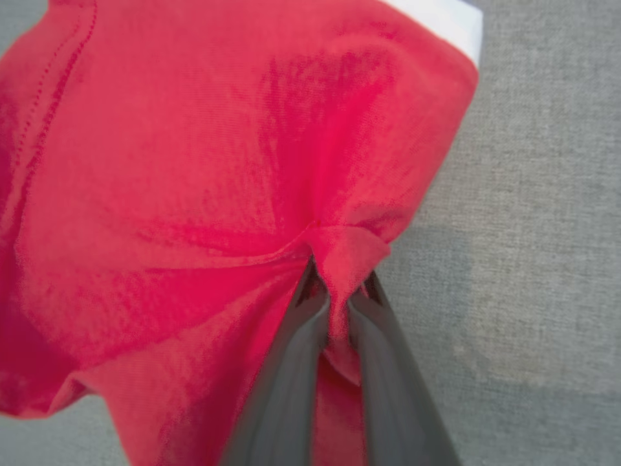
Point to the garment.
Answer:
(171, 162)

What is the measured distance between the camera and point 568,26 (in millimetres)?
113

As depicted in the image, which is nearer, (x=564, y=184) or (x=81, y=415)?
(x=564, y=184)

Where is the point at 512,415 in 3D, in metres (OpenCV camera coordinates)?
(0.073, 0.067, 0.111)

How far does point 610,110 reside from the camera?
107 mm

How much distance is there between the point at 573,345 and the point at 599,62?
10.4 centimetres

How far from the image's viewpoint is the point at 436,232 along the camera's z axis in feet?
0.390

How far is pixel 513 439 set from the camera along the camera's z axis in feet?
0.362

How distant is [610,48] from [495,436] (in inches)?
5.92

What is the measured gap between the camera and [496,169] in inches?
4.52

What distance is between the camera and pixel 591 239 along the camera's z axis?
106 millimetres

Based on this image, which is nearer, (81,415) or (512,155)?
(512,155)

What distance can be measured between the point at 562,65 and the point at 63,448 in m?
0.293

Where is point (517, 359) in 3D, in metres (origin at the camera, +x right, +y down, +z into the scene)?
(0.075, 0.046, 0.111)

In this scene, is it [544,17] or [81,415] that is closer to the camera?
[544,17]

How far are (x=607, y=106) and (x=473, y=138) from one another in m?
0.048

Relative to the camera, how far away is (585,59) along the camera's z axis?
0.361 ft

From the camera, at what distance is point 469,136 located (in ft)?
0.386
